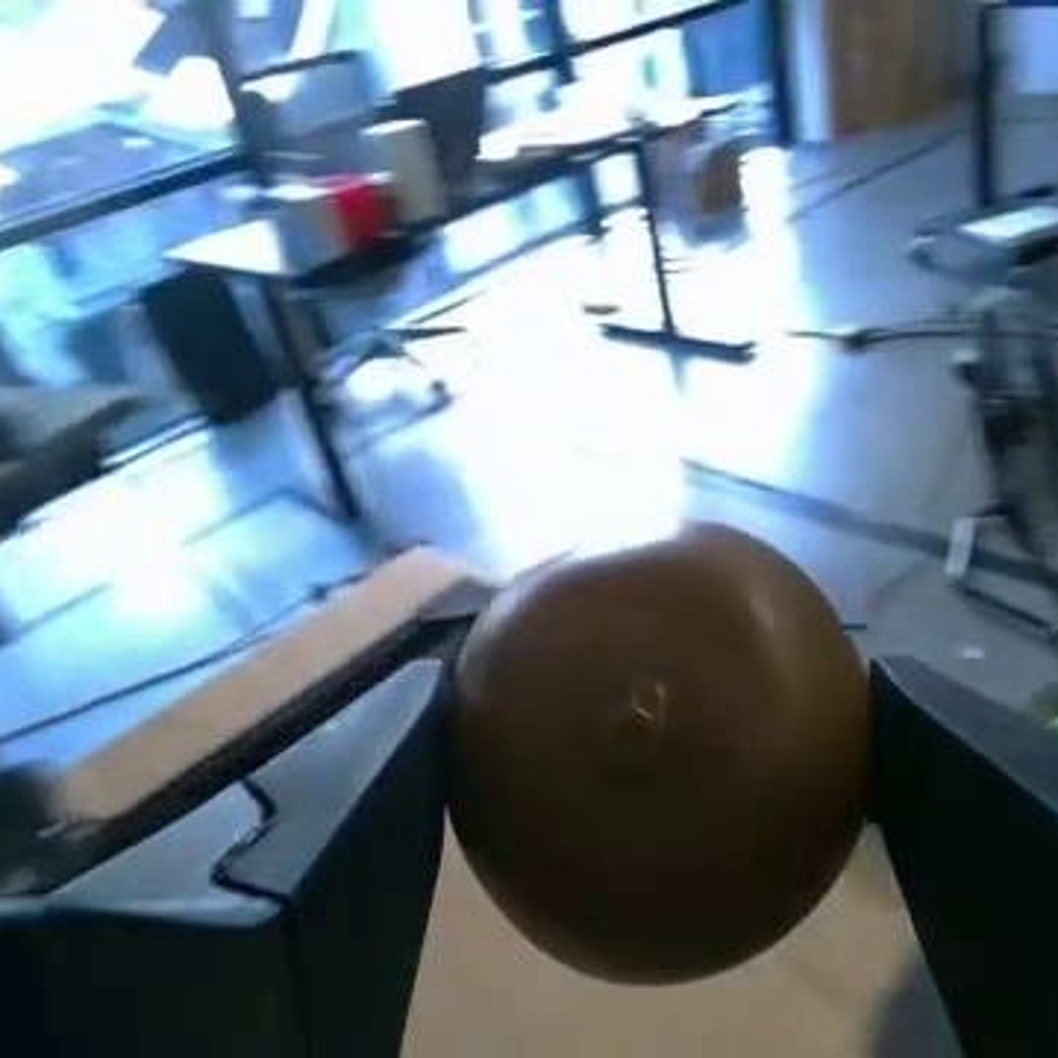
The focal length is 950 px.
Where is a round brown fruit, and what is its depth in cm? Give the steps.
Pixel: (656, 747)
Edges: (661, 539), (661, 983)
Size in the image = 983 − 539 = 444 px
Physical size ≈ 4.3 cm
Distance = focal length × physical size / size in the image = 950 × 4.3 / 444 = 9.2 cm
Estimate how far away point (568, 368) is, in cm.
350.9
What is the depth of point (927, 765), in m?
0.088
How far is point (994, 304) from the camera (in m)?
1.781
